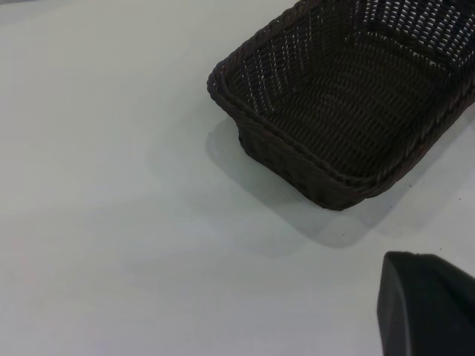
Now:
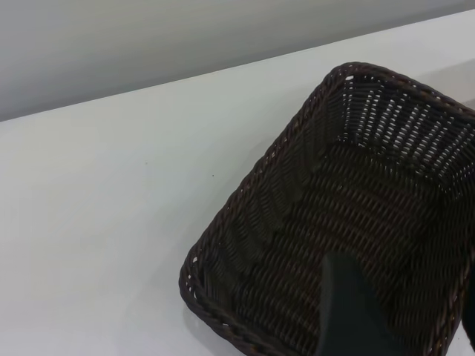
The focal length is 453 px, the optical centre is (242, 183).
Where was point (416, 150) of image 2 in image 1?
[432, 38]
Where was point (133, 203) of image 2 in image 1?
[171, 58]
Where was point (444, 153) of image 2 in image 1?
[455, 39]
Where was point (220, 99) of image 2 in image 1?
out of view
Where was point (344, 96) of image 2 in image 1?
out of view
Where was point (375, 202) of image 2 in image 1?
[388, 76]
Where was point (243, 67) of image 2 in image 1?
out of view
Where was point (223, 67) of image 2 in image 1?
out of view
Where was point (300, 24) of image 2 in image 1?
out of view
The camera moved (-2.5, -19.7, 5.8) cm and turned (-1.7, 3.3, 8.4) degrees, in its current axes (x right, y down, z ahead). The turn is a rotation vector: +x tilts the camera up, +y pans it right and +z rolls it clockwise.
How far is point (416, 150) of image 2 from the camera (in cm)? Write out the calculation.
Same point in image 1: (432, 38)
Lens distortion: small
With the camera's turn undone = (432, 38) rotated by (1.7, -3.3, -8.4) degrees = (380, 2)
Disparity in y = 2 - 150 = -148 px
Pixels from centre = 2 - 183 = -181 px
Depth = (focal length * move down - pixels from centre * move ahead) / disparity = (453 * (-19.7) - (-181) * 5.8) / (-148) = (-8924.1 - (-1049.8)) / (-148) = -7874.3 / (-148) = 53.2 cm
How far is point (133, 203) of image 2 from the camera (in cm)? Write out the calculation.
Same point in image 1: (171, 58)
Lens distortion: small
With the camera's turn undone = (171, 58) rotated by (1.7, -3.3, -8.4) degrees = (124, 56)
Disparity in y = 56 - 203 = -147 px
Pixels from centre = 56 - 183 = -127 px
Depth = (focal length * move down - pixels from centre * move ahead) / disparity = (453 * (-19.7) - (-127) * 5.8) / (-147) = (-8924.1 - (-736.6)) / (-147) = -8187.5 / (-147) = 55.7 cm
